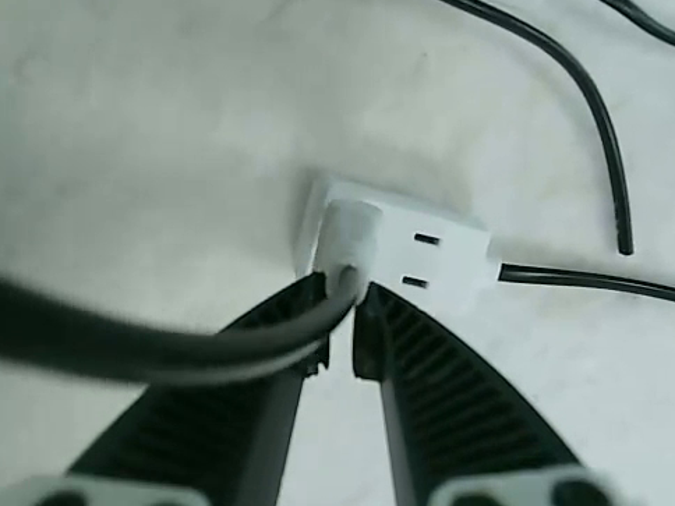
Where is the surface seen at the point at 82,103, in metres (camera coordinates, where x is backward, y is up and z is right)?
(-0.169, 0.039, -0.067)

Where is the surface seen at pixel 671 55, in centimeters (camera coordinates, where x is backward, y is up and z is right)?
(-18.2, 6.0, 10.1)

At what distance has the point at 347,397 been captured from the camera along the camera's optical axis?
193 millimetres

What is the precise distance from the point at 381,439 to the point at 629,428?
0.272ft

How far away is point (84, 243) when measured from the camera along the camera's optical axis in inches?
6.93

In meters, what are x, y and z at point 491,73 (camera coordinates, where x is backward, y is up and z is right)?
(-0.178, 0.052, 0.045)

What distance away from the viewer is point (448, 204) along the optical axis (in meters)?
0.18

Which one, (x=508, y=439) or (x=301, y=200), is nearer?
(x=508, y=439)

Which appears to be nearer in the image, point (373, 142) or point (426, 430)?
point (426, 430)

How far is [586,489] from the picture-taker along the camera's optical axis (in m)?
0.08

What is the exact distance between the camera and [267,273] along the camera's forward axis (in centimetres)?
18.3

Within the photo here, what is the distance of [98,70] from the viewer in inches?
6.60

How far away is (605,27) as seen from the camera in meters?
0.18

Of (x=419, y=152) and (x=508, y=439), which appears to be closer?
(x=508, y=439)

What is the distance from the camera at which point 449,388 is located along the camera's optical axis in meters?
0.10

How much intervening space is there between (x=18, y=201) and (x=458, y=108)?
12.3cm

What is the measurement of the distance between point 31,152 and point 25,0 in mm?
39

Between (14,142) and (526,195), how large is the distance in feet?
0.47

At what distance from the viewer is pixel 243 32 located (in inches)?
6.65

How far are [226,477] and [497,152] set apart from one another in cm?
12.9

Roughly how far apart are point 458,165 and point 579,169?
38 mm
